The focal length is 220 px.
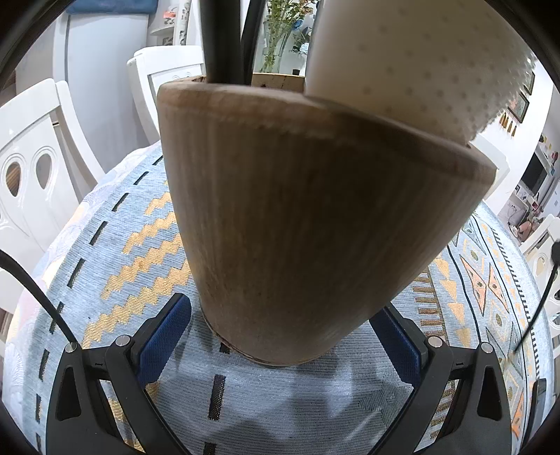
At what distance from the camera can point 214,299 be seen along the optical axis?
3.15 inches

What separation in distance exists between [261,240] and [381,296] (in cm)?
4.6

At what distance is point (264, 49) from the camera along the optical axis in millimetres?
606

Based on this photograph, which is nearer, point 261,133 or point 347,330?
point 261,133

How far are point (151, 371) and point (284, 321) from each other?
0.193ft

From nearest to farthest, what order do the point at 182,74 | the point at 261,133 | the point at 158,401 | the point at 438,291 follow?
the point at 261,133, the point at 158,401, the point at 438,291, the point at 182,74

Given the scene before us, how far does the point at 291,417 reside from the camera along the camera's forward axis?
0.274 feet

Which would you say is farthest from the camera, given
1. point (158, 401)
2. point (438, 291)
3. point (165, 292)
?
point (438, 291)

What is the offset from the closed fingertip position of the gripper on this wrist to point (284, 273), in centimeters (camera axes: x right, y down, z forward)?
(0.2, -2.5, -7.6)

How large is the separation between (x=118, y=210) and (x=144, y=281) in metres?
0.09

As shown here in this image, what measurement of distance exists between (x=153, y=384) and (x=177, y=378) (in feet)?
0.05

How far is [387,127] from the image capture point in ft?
0.10

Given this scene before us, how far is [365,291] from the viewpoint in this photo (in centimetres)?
5.9

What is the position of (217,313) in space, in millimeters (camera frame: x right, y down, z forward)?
(-26, 34, 86)

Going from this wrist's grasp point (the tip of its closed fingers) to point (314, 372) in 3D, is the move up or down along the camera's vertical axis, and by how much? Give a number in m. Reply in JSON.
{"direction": "down", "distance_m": 0.044}

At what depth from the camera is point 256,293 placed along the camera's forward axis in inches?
2.49

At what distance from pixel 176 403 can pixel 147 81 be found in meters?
0.48

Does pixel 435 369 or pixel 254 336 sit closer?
pixel 435 369

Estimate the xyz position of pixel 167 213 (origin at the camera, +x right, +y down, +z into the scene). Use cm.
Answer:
(-9.3, -1.8, 16.7)

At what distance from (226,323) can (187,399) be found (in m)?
0.05

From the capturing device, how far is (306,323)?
0.230 ft

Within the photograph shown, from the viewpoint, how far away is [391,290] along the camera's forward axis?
0.06m

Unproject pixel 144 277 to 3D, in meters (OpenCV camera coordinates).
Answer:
(-0.090, 0.029, 0.125)

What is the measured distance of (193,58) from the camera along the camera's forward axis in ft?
1.42

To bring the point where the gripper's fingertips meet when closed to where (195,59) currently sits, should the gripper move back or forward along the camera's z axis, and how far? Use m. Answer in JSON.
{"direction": "forward", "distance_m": 0.314}

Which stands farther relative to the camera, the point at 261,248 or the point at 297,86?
the point at 297,86

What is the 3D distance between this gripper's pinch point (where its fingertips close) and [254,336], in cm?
5.0
